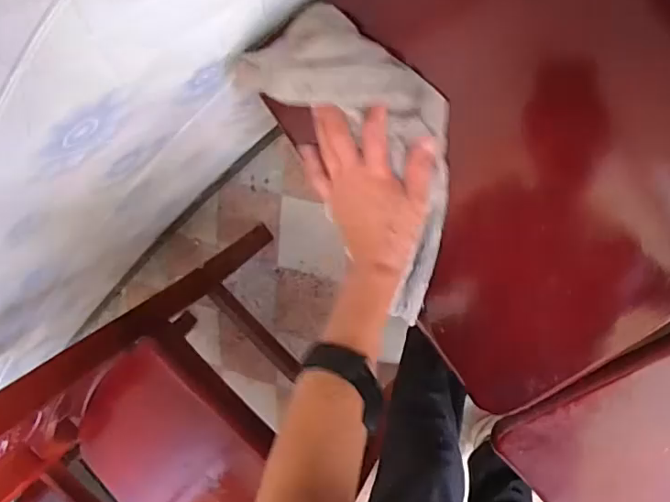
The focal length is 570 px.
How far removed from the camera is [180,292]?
0.80 m

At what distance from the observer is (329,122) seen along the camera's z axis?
46.4 cm

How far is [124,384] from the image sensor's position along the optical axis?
84.2 cm

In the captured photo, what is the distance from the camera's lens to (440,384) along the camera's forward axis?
667 mm

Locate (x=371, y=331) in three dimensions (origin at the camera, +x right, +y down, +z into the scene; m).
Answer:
(0.025, 0.057, 0.401)

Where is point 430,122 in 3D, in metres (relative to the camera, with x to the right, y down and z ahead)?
(0.076, -0.106, 0.453)

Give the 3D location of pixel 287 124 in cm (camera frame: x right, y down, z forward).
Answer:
(-4.9, -11.8, 52.8)

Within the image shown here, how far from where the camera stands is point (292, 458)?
1.089 feet

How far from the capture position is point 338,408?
1.186 ft

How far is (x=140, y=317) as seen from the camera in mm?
707

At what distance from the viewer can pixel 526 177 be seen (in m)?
0.99

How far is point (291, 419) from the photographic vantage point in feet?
1.17
